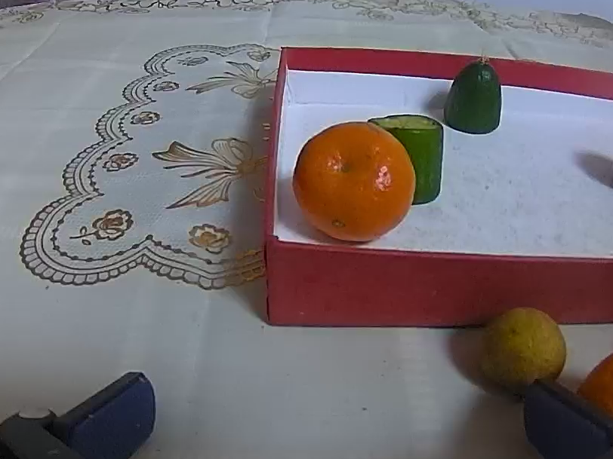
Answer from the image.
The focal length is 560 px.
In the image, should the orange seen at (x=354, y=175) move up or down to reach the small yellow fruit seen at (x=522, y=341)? down
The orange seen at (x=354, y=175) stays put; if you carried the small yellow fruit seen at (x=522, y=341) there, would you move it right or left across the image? left
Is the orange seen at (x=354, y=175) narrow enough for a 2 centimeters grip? no
